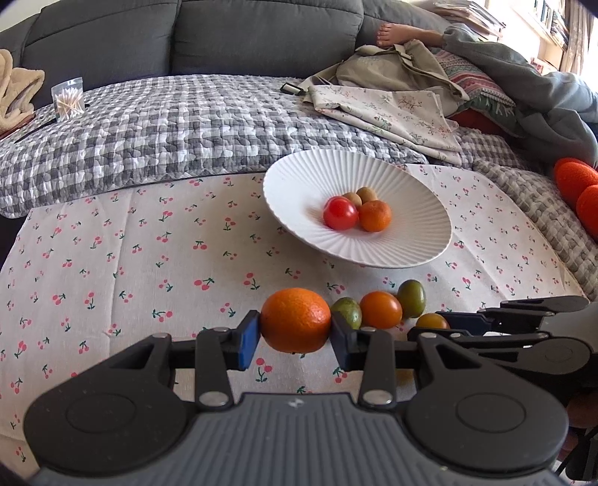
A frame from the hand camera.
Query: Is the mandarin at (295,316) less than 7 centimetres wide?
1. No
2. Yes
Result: 2
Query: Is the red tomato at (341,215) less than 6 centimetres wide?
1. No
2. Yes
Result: 2
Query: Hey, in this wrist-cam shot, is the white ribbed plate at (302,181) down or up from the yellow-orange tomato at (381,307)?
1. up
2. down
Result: 1
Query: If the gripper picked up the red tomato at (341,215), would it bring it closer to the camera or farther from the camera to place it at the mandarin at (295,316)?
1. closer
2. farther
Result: 1
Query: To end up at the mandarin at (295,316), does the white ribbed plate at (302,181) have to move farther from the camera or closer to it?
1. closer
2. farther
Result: 1
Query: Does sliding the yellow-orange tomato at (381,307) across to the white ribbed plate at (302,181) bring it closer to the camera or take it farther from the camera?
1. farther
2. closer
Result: 1
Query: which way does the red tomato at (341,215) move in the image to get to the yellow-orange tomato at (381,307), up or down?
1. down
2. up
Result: 1
